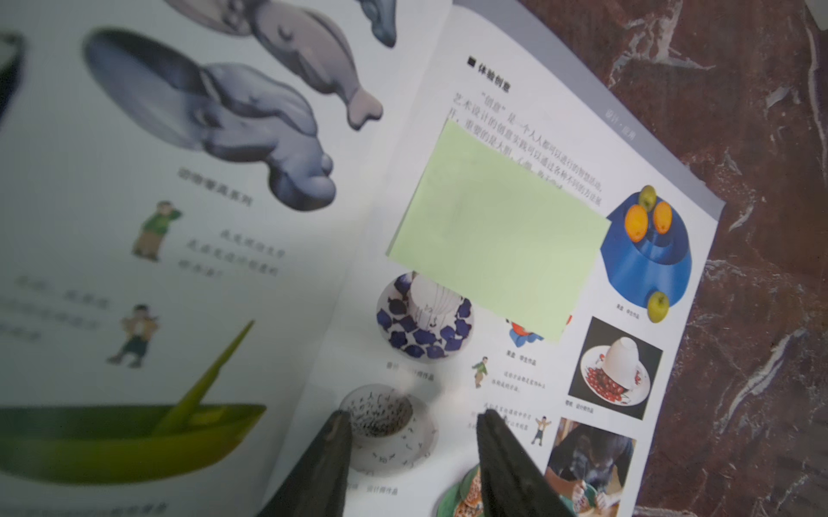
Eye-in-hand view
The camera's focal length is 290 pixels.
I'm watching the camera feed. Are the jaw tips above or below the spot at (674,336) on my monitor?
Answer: The jaw tips appear below the spot at (674,336) in the shot.
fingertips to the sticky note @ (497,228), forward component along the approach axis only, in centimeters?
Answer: Around 4.3 centimeters forward.
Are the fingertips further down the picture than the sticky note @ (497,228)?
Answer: Yep.
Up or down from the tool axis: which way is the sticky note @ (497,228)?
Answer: Shift up.
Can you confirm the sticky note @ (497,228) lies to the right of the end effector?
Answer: yep
